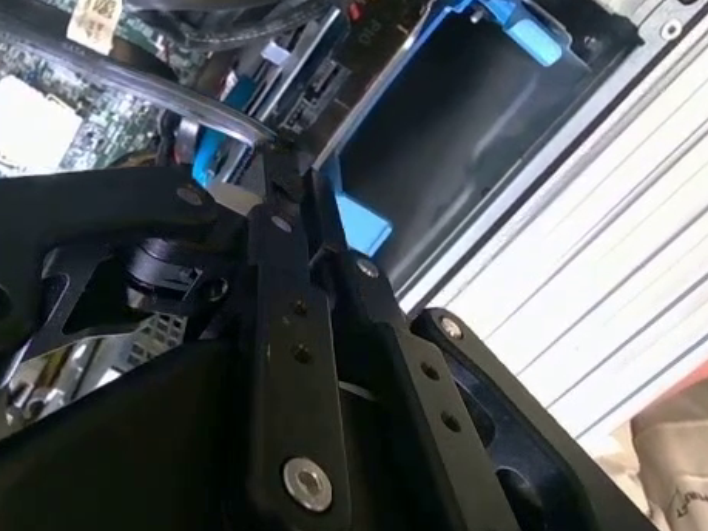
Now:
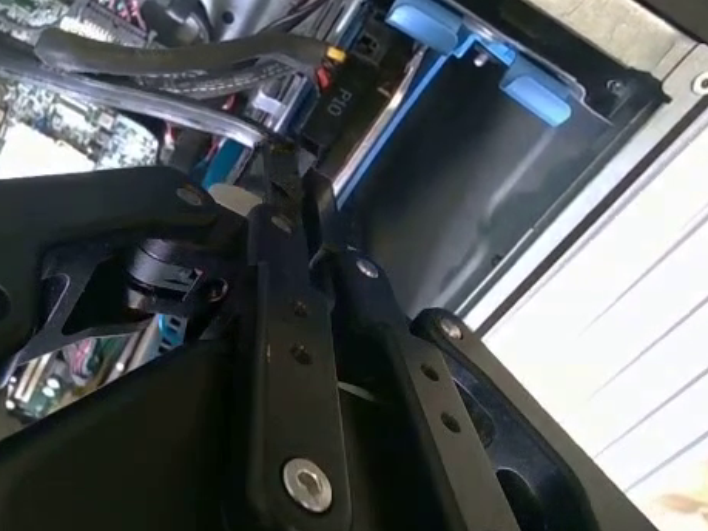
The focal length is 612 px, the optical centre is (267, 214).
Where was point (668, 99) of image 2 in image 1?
[642, 42]
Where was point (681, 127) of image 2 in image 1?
[649, 67]
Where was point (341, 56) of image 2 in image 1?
out of view
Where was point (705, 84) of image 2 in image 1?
[671, 30]
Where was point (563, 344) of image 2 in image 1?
[509, 313]
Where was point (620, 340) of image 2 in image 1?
[559, 309]
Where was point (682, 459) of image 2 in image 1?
[606, 422]
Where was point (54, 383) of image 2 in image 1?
hidden
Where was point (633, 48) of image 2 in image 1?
out of view
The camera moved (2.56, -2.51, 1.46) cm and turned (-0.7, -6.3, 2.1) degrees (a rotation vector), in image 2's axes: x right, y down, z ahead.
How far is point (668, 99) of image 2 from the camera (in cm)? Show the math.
Match in image 1: (642, 42)
Lens distortion: small
Without the rotation = (642, 42) rotated by (0.7, 6.3, -2.1) degrees = (736, 4)
Disparity in y = 4 - 99 = -95 px
Pixels from centre = 4 - 214 = -210 px
Depth = (focal length * move down - pixels from centre * move ahead) / disparity = (612 * (-2.51) - (-210) * 1.46) / (-95) = (-1536.12 - (-306.6)) / (-95) = -1229.52 / (-95) = 12.9 cm
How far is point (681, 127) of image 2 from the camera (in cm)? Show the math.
Match in image 1: (649, 67)
Lens distortion: small
Without the rotation = (649, 67) rotated by (0.7, 6.3, -2.1) degrees = (745, 31)
Disparity in y = 31 - 127 = -96 px
Pixels from centre = 31 - 214 = -183 px
Depth = (focal length * move down - pixels from centre * move ahead) / disparity = (612 * (-2.51) - (-183) * 1.46) / (-96) = (-1536.12 - (-267.18)) / (-96) = -1268.94 / (-96) = 13.2 cm
